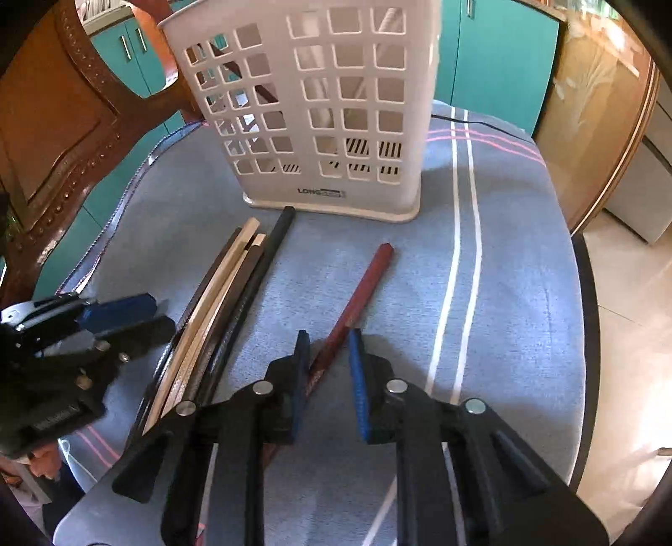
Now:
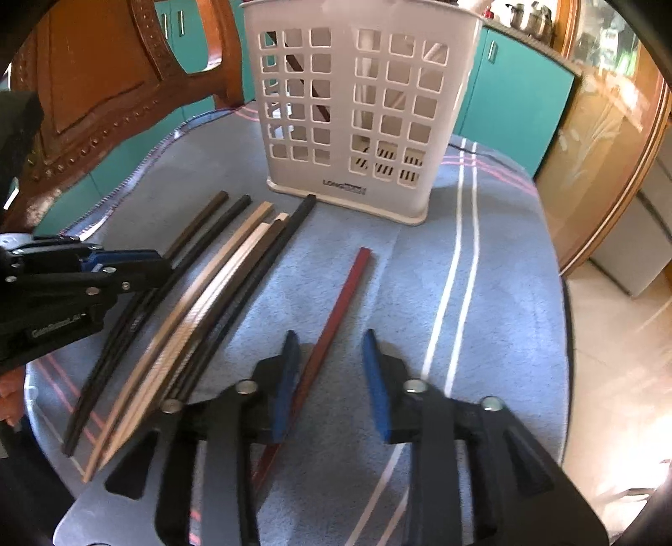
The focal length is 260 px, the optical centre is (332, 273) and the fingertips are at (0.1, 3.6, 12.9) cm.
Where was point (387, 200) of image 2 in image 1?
[371, 201]
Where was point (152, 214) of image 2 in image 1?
[137, 255]
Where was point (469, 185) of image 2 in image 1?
[465, 162]
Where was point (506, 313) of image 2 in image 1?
[516, 318]
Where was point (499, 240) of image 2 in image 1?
[504, 226]
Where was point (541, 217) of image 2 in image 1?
[549, 186]
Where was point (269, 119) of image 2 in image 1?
[224, 137]
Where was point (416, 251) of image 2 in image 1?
[411, 253]
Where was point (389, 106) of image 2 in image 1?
[350, 97]
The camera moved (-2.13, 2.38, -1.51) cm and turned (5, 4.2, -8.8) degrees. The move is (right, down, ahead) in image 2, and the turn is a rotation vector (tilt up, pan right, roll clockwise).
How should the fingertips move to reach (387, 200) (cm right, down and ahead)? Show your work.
Same point in image 1: (371, 201)
Lens distortion: small
Without the rotation = (371, 201) rotated by (-5, -4.2, 8.8) degrees = (360, 231)
Shift in y = 231 - 200 = 31 px
Pixels from centre = 231 - 273 = -42 px
Depth = (focal length * move down - pixels from centre * move ahead) / shift = (260 * 2.38 - (-42) * (-1.51)) / 31 = (618.8 - 63.42) / 31 = 555.38 / 31 = 17.9 cm
Right of the camera ≈ 4.0 cm
Down from the camera ≈ -5.2 cm
From the fingertips = (right, down, depth) - fingertips = (4.0, -5.2, 17.9) - (0.1, 3.6, 12.9) = (3.9, -8.8, 5.0) cm
Between the fingers? no
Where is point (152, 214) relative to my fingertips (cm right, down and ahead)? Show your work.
Same point in image 1: (137, 255)
Lens distortion: too large to triangulate
Depth by eye ≈ 17.7 cm
Right of the camera ≈ -15.2 cm
Down from the camera ≈ -4.9 cm
From the fingertips = (right, down, depth) - fingertips = (-15.2, -4.9, 17.7) - (0.1, 3.6, 12.9) = (-15.3, -8.5, 4.8) cm
Between the fingers? no
